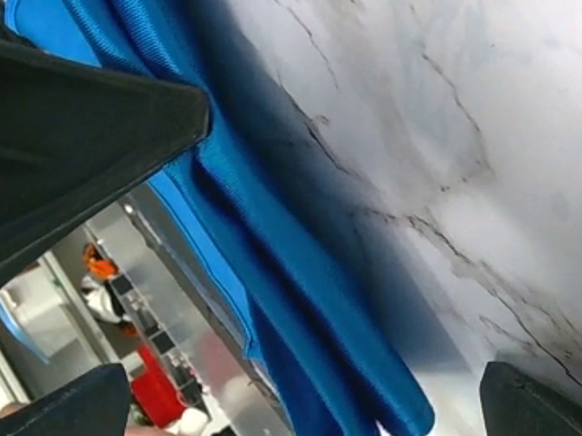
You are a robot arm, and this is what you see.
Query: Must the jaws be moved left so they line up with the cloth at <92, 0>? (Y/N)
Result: Y
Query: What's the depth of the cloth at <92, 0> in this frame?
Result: About 154 millimeters
